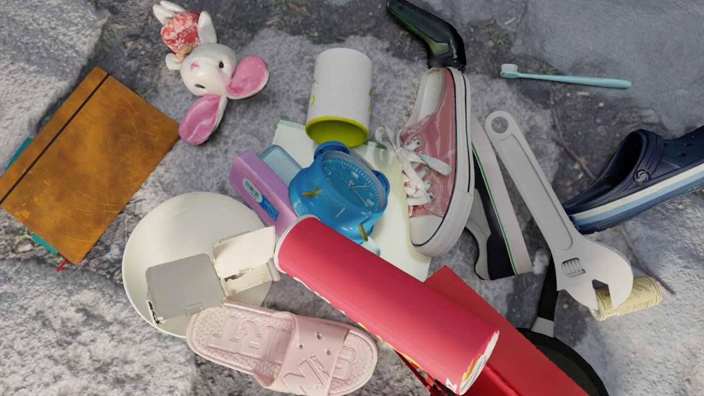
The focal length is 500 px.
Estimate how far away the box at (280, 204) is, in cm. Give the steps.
Edges: (230, 173), (387, 205)
Actual size across the line of sight ≈ 20.4 cm
Size in pixels = √((387 - 230)² + (205 - 173)²) = 160 px
Distance from the camera = focal length · actual size / size in pixels = 500 · 20.4 / 160 = 63.8 cm
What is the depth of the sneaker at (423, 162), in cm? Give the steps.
Edges: (431, 68), (438, 257)
Actual size across the line of sight ≈ 23.3 cm
Size in pixels = √((438 - 431)² + (257 - 68)²) = 189 px
Distance from the camera = focal length · actual size / size in pixels = 500 · 23.3 / 189 = 61.6 cm
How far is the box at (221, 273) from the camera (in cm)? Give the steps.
Edges: (147, 300), (273, 253)
Actual size across the line of sight ≈ 14.4 cm
Size in pixels = √((273 - 147)² + (300 - 253)²) = 134 px
Distance from the camera = focal length · actual size / size in pixels = 500 · 14.4 / 134 = 53.7 cm
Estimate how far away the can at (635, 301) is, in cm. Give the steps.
Edges: (589, 309), (660, 289)
Actual size across the line of sight ≈ 9.3 cm
Size in pixels = √((660 - 589)² + (309 - 289)²) = 74 px
Distance from the camera = focal length · actual size / size in pixels = 500 · 9.3 / 74 = 62.8 cm
